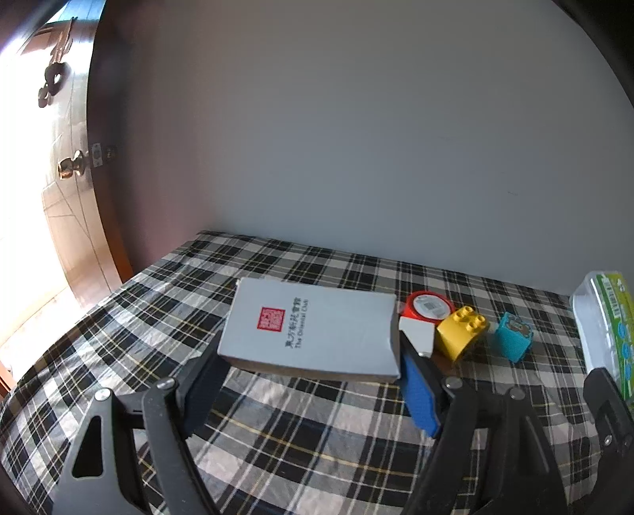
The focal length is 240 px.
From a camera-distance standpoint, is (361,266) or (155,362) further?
(361,266)

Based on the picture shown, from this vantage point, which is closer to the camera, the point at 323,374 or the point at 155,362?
the point at 323,374

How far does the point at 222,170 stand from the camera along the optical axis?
37.8 centimetres

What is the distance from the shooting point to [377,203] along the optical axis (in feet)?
1.055

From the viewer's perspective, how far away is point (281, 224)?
0.391 m

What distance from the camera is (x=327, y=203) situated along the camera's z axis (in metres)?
0.347

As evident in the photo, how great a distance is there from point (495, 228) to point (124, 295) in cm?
53.1

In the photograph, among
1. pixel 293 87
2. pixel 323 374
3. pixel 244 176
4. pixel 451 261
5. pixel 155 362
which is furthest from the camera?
pixel 244 176

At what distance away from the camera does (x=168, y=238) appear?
19.95 inches

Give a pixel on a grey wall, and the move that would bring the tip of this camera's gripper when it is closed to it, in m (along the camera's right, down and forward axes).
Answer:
(357, 139), offset (0.063, -0.210, 0.156)

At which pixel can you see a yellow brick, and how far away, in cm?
(460,331), 17.3 cm

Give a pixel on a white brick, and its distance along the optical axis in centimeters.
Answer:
(418, 335), 17.6 centimeters

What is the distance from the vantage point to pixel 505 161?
0.719 feet

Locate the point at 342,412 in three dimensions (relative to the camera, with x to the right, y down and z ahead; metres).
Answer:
(0.023, 0.102, 0.153)

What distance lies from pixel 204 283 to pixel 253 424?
0.204 meters

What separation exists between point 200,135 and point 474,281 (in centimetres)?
51.2

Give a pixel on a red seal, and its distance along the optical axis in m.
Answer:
(271, 319), 0.102 m

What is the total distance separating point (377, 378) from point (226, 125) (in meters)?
0.410

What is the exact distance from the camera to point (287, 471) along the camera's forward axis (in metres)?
0.113

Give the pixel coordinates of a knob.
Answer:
(73, 166)

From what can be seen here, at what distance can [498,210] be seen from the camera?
256 mm

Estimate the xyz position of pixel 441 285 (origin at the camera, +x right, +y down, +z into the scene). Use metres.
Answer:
(0.175, 0.020, 0.291)

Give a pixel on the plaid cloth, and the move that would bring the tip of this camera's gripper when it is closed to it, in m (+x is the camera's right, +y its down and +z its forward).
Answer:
(301,440), offset (-0.005, 0.079, 0.004)
